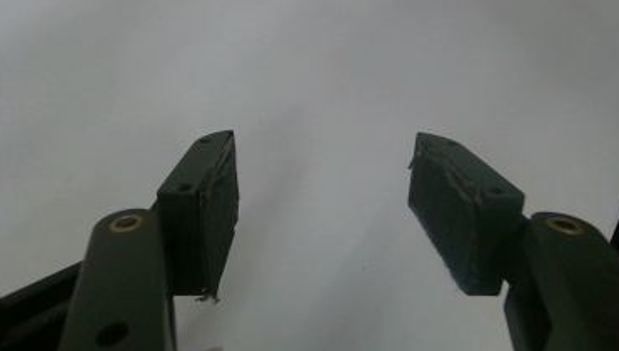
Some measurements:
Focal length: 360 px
### Estimate how far from the lens the surface at (104, 228) is.
0.073 m

### hey which is further back, the surface at (80, 248) or the surface at (304, 142)
the surface at (304, 142)

### Looking at this photo, is the surface at (573, 76) or the surface at (0, 106) farther from where the picture was taken?
the surface at (573, 76)

### What's farther from the viewpoint: the surface at (367, 248) or the surface at (361, 81)?
the surface at (361, 81)

### Estimate the real-world distance between the surface at (361, 81) and the surface at (304, 142).
0.048 m

